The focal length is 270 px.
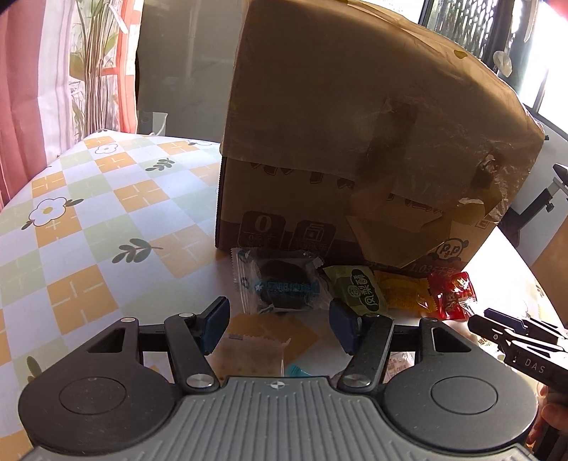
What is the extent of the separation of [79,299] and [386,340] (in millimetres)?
216

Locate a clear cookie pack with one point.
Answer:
(280, 281)

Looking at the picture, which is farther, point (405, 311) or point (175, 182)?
point (175, 182)

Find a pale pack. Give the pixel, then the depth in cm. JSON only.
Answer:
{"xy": [255, 349], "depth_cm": 16.2}

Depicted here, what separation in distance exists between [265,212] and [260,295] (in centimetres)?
6.5

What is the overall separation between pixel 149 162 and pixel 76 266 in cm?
20.6

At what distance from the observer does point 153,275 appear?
0.206 m

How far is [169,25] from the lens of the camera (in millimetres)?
894

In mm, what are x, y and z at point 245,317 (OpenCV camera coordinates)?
(-26, 59, 199)

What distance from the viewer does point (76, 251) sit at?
199mm

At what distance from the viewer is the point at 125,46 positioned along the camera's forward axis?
1.455 feet

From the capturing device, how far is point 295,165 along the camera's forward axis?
18.3 centimetres

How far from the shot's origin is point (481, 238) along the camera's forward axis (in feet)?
0.776

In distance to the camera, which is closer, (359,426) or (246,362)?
(359,426)

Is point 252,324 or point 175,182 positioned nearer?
point 252,324

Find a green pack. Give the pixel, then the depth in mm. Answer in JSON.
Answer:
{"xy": [358, 292], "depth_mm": 220}

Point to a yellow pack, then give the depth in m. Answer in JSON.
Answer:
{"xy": [405, 292], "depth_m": 0.239}

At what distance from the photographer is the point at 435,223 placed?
0.655 ft

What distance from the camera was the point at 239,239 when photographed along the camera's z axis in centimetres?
22.9

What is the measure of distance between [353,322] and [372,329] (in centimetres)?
1.7

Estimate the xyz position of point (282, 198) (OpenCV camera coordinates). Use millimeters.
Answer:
(3, -32, 203)
